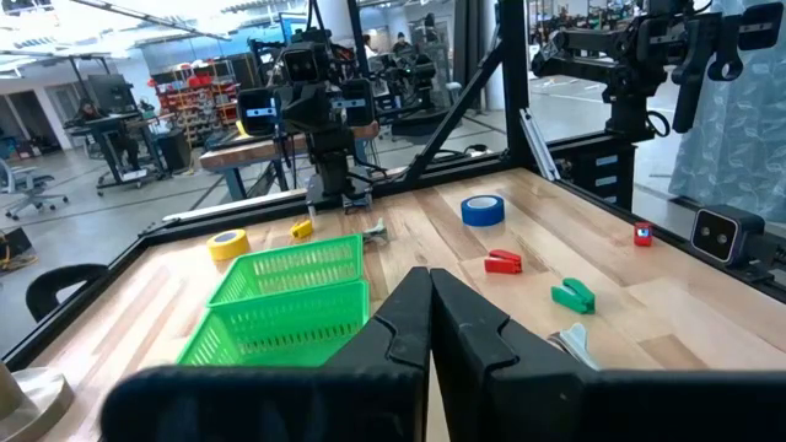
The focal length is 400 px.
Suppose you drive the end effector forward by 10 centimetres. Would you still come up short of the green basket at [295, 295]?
Yes.

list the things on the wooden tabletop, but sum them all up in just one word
supplies

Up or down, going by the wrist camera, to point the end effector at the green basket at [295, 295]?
down

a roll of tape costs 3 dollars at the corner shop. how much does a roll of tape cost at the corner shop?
a roll of tape costs 3 dollars there.

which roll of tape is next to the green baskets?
the yellow roll of tape is next to the green baskets.

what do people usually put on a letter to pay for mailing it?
a postage stamp

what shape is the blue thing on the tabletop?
a round ring

